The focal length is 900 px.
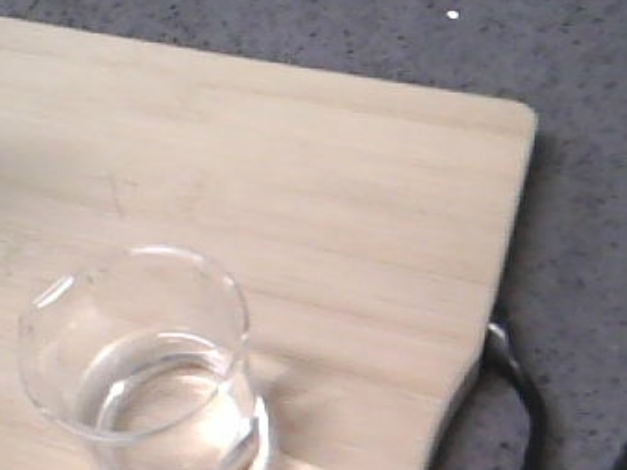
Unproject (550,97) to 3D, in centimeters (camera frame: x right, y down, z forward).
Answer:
(8.6, -5.0, 33.5)

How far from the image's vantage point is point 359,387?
0.24 m

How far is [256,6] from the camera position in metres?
0.38

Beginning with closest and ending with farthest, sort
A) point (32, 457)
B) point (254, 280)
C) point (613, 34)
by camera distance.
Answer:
point (32, 457), point (254, 280), point (613, 34)

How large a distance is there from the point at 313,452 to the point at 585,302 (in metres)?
0.10

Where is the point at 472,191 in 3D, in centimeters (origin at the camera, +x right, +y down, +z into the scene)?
(5.0, -1.3, 28.5)

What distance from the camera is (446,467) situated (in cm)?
24.7

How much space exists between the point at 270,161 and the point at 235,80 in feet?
0.14

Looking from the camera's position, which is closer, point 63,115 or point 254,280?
point 254,280

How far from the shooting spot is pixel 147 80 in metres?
0.33

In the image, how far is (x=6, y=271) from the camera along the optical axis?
27.7 cm

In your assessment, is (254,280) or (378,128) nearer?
(254,280)

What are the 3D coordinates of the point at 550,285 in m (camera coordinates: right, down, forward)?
(0.073, 0.016, 0.282)

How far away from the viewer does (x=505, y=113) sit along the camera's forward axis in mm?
305

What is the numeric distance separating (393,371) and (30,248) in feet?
0.40

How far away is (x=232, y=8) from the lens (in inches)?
14.97

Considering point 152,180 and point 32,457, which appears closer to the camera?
point 32,457

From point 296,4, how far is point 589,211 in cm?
15.2

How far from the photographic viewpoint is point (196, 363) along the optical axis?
0.23 meters

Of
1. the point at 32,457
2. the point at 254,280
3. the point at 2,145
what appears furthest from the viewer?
the point at 2,145

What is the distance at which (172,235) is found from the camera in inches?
11.12

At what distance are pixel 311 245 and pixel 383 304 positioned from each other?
31 mm

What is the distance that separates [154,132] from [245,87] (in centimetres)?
3.6
